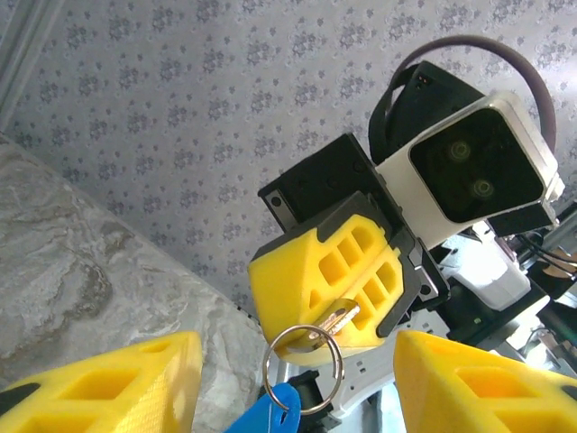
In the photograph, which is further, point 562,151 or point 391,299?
point 562,151

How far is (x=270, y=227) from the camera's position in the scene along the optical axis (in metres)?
0.775

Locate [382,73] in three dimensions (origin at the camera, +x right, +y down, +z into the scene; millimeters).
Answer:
(166, -265, 651)

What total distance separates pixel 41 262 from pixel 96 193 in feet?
0.930

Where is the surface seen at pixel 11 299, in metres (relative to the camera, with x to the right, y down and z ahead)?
(-0.368, 0.108, 0.457)

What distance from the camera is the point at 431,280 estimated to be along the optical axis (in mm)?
188

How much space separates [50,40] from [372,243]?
807 millimetres

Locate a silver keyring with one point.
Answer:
[305,368]

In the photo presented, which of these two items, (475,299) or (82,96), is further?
(82,96)

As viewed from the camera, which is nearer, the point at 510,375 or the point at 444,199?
the point at 510,375

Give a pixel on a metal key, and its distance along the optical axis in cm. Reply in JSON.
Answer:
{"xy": [334, 320], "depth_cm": 11.6}

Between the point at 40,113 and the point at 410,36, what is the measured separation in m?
0.750

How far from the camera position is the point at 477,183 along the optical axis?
0.145 metres

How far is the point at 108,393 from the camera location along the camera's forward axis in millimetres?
72

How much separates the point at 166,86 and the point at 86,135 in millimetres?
210

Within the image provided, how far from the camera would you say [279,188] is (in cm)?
19.3

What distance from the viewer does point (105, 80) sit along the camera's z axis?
693mm

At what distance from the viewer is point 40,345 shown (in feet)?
1.444

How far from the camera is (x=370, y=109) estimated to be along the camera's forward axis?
67.5 cm
